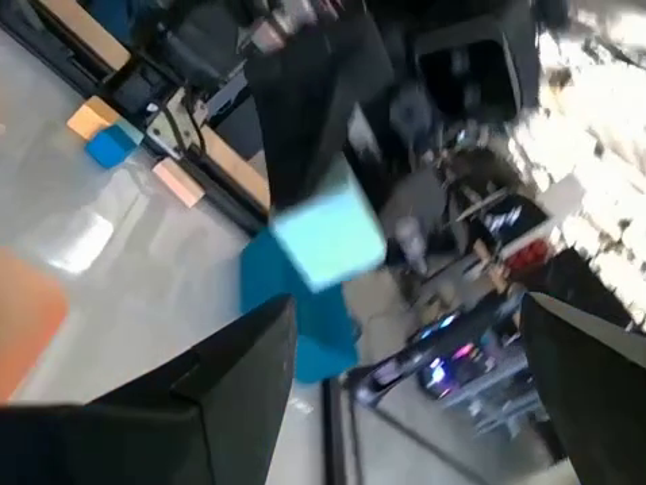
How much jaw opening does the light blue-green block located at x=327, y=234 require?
Just about 3.3cm.

